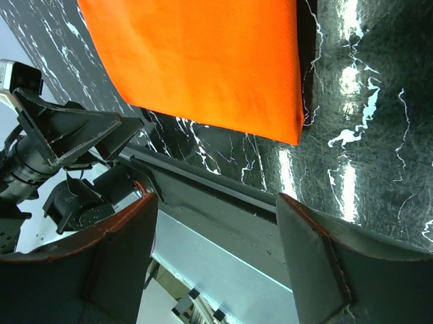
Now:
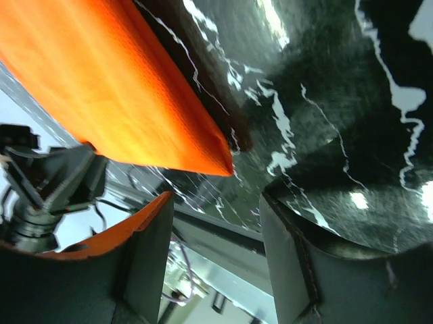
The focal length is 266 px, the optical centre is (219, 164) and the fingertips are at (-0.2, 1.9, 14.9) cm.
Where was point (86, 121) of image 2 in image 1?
[165, 72]
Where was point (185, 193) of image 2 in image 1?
[211, 153]
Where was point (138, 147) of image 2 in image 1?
[215, 107]
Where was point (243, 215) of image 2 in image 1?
[270, 179]
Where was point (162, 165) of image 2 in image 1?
[231, 127]
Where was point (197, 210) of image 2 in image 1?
[211, 171]
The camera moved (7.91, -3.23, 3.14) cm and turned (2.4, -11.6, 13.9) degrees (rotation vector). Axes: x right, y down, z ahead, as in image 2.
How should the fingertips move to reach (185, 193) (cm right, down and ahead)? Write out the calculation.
In image 1: (211, 153)
Lens distortion: small
Corrected for the turn = (211, 153) rotated by (-2.4, 11.6, -13.9) degrees = (264, 160)
Shift in x = 264 - 185 = 79 px
Pixels from centre = 264 - 219 = 45 px
Depth = (focal length * move right - pixels from centre * move ahead) / shift = (266 * 7.91 - 45 * 3.14) / 79 = (2104.06 - 141.3) / 79 = 1962.76 / 79 = 24.8 cm
Right of the camera = (x - centre x) * depth / focal length = (185 - 219) * 24.8 / 266 = -3.2 cm
Down from the camera = (y - centre y) * depth / focal length = (193 - 164) * 24.8 / 266 = 2.7 cm
Offset = (right, down, depth) - fingertips = (-3.2, 2.7, 24.8) - (-0.2, 1.9, 14.9) = (-3.0, 0.8, 9.9) cm
If I closed now, would that point be between the fingertips? no
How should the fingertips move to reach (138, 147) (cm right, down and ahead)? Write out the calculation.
In image 1: (215, 107)
Lens distortion: small
Corrected for the turn = (215, 107) rotated by (-2.4, 11.6, -13.9) degrees = (256, 114)
Shift in x = 256 - 138 = 118 px
Pixels from centre = 256 - 219 = 37 px
Depth = (focal length * move right - pixels from centre * move ahead) / shift = (266 * 7.91 - 37 * 3.14) / 118 = (2104.06 - 116.18) / 118 = 1987.88 / 118 = 16.8 cm
Right of the camera = (x - centre x) * depth / focal length = (138 - 219) * 16.8 / 266 = -5.1 cm
Down from the camera = (y - centre y) * depth / focal length = (147 - 164) * 16.8 / 266 = -1.1 cm
Offset = (right, down, depth) - fingertips = (-5.1, -1.1, 16.8) - (-0.2, 1.9, 14.9) = (-4.9, -3.0, 1.9) cm
If I closed now, would that point be between the fingertips? no
